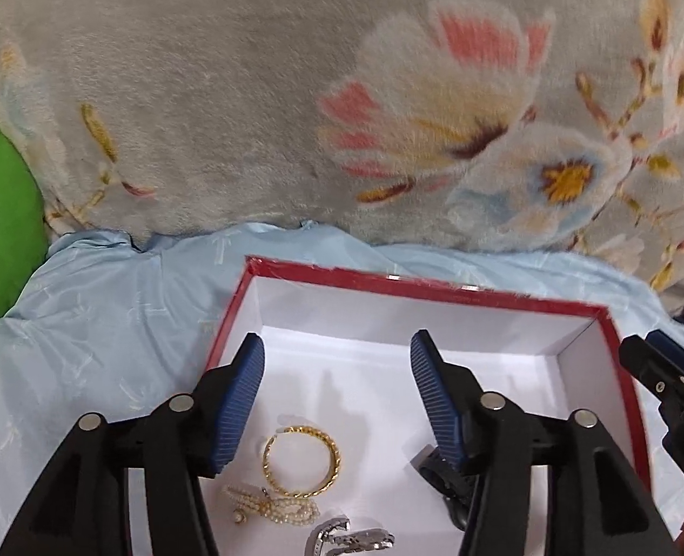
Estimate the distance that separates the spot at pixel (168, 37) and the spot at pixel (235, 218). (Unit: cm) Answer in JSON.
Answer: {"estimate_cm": 21}
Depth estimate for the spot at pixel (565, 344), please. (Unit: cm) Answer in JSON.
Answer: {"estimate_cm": 29}
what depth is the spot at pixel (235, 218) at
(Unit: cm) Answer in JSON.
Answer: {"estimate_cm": 35}
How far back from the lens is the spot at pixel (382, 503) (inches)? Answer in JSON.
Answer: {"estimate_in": 8}
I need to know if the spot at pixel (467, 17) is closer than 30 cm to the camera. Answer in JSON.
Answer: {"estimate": true}
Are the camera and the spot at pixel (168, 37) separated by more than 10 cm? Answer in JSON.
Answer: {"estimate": true}
